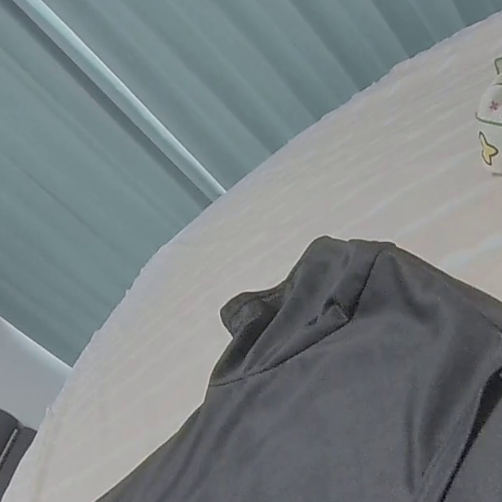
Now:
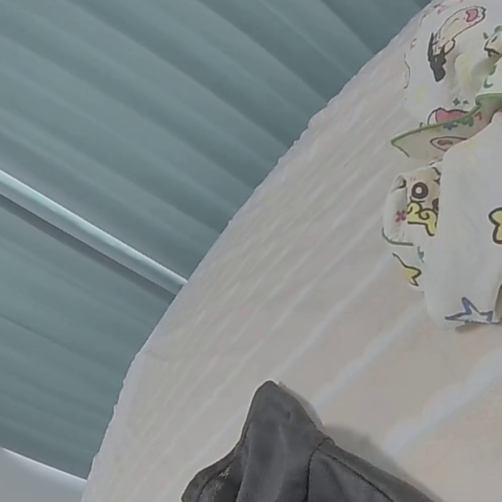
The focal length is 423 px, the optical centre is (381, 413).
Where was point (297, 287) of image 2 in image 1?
[363, 180]
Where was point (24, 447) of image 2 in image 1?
[20, 321]
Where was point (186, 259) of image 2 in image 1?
[233, 170]
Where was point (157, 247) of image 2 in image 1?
[208, 154]
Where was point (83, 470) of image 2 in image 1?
[72, 350]
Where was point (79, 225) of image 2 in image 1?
[139, 112]
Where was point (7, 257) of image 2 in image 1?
[59, 127]
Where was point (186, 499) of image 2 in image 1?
[222, 316]
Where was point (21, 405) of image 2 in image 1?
[29, 277]
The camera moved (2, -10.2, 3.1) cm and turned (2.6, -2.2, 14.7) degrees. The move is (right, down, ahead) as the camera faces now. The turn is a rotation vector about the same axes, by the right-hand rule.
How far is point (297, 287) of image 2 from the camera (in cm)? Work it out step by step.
In image 1: (363, 180)
Lens distortion: too large to triangulate
Depth ≈ 43.1 cm
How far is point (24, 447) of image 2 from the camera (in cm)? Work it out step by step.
In image 1: (20, 321)
Lens distortion: too large to triangulate
Depth ≈ 200.3 cm
